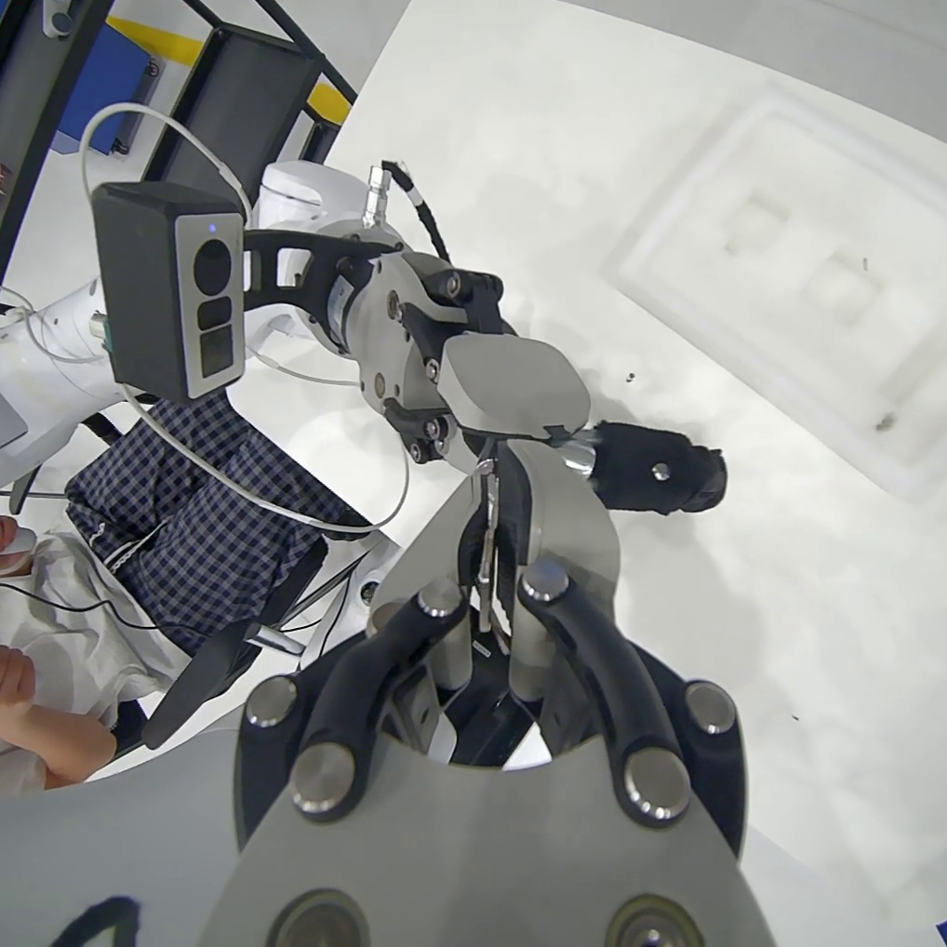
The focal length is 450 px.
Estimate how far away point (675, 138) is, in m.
0.407
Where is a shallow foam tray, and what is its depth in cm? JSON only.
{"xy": [841, 281], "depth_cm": 35.5}
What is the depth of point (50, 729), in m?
0.548
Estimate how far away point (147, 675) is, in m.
0.680
